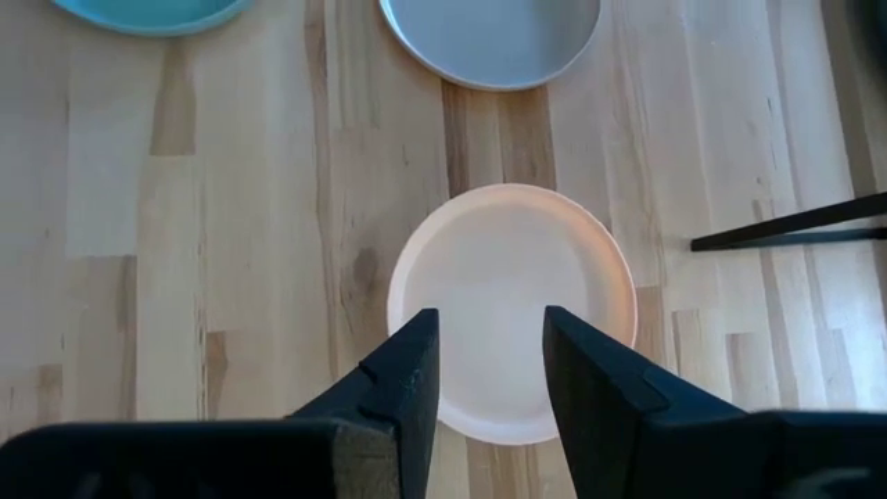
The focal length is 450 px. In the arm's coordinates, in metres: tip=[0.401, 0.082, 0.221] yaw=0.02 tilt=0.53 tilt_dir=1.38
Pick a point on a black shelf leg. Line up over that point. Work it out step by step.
Black shelf leg: pixel (790, 221)
Where the gripper would land: (429, 323)
Gap right in the picture ≈ 0.219 m
Gap up in the picture ≈ 0.064 m
Picture right, in the arm's axes = (cos(yaw), sin(yaw)) = (cos(0.02), sin(0.02)) = (1.000, 0.020)
Picture up, in the arm's axes = (-sin(yaw), cos(yaw)) = (-0.020, 1.000)
Move = gap right · picture right + gap up · picture up = 0.219 · (1.000, 0.020) + 0.064 · (-0.020, 1.000) = (0.218, 0.068) m
New position = tip + move = (0.401, 0.082) + (0.218, 0.068) = (0.619, 0.150) m
Length of the move = √(0.218² + 0.068²) = 0.228 m
Lined up before moving (within 0.02 m)? 0.228 ≥ 0.02, so no
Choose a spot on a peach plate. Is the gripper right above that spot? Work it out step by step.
Peach plate: pixel (512, 300)
Where the gripper would land: (429, 323)
Gap right in the picture ≈ 0.063 m
Gap up in the picture ≈ 0.018 m
Picture right, in the arm's axes = (cos(yaw), sin(yaw)) = (cos(0.02), sin(0.02)) = (1.000, 0.020)
Picture up, in the arm's axes = (-sin(yaw), cos(yaw)) = (-0.020, 1.000)
Move = gap right · picture right + gap up · picture up = 0.063 · (1.000, 0.020) + 0.018 · (-0.020, 1.000) = (0.063, 0.019) m
New position = tip + move = (0.401, 0.082) + (0.063, 0.019) = (0.464, 0.101) m
Length of the move = √(0.063² + 0.019²) = 0.066 m
Lined up (within 0.02 m)? 0.066 ≥ 0.02, so no
